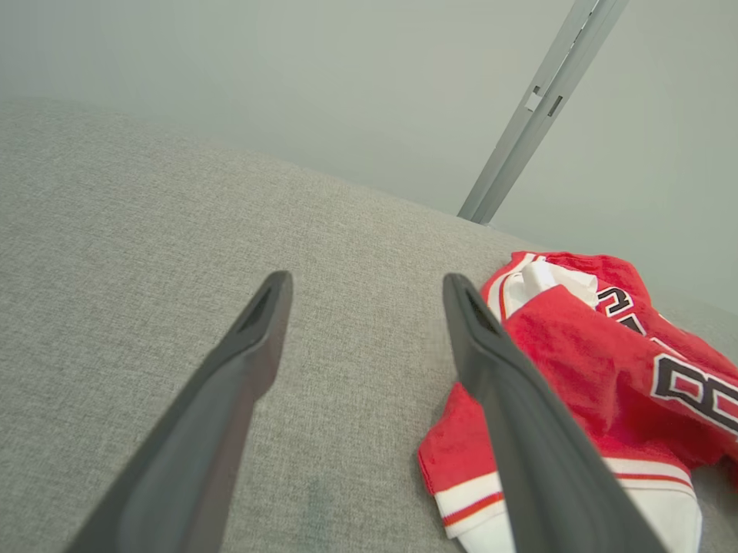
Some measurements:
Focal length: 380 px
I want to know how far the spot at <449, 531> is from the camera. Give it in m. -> Measured from the camera, the spot at <449, 531> is 0.163 m away.
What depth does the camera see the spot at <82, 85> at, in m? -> From where the picture was taken, the spot at <82, 85> is about 0.621 m away.
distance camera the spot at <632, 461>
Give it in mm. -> The estimated depth of the spot at <632, 461> from the camera is 207 mm.
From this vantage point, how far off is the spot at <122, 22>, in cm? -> Seen from the camera, the spot at <122, 22> lies at a depth of 56.2 cm.
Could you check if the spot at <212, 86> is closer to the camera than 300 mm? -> No.
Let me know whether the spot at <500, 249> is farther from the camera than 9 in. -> Yes.
